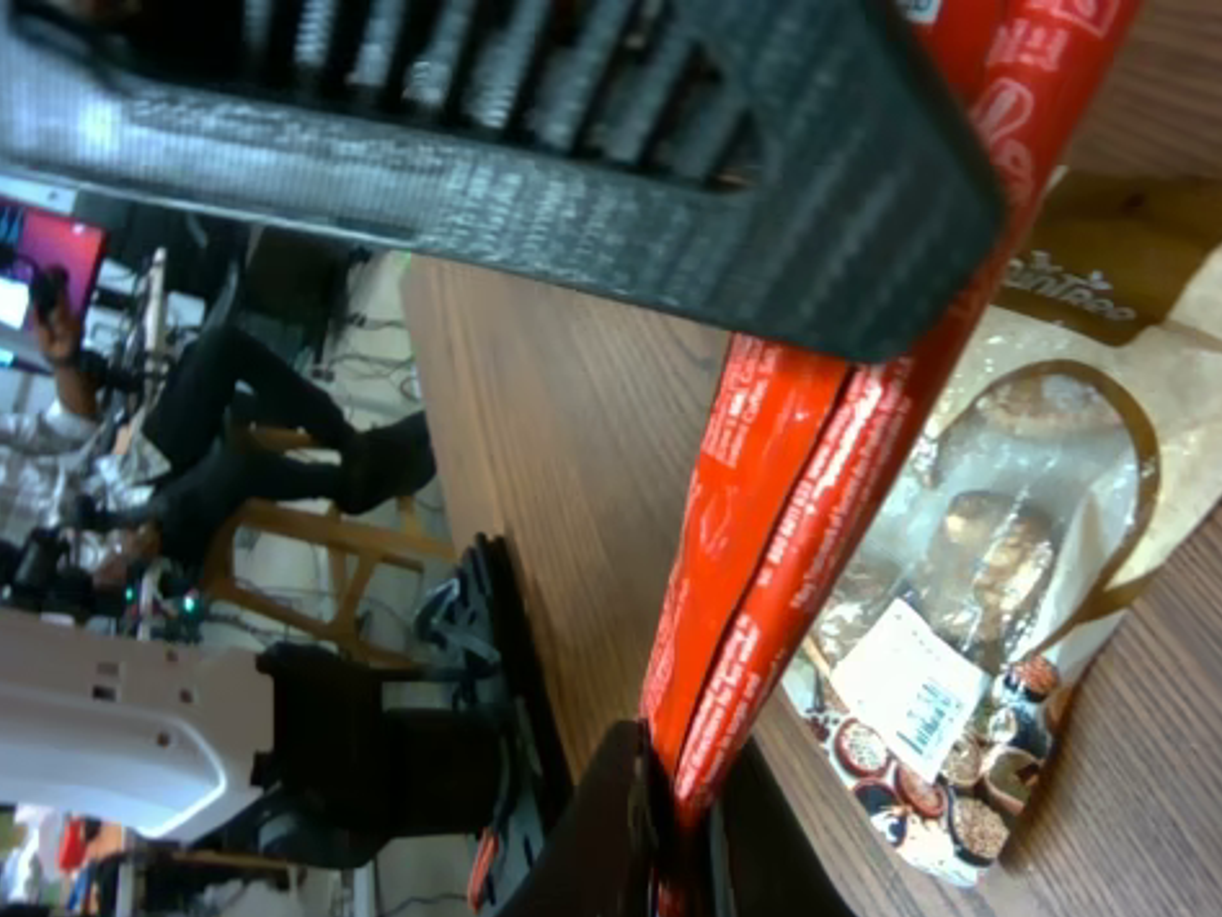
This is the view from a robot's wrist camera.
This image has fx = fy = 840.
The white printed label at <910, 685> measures 4.4 centimeters across.
